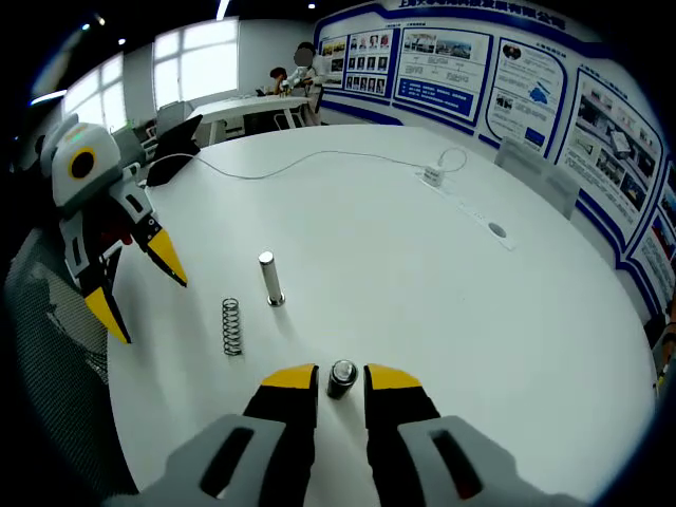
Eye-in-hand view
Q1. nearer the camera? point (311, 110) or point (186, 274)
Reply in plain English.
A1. Closer: point (186, 274)

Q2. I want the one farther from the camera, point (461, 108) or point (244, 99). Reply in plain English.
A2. Point (244, 99) is deeper.

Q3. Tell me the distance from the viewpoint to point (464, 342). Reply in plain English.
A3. 18.5 centimeters or so.

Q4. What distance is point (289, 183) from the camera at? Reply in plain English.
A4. 36.7 centimeters from the camera.

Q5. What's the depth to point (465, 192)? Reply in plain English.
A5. Maybe 42.6 centimeters.

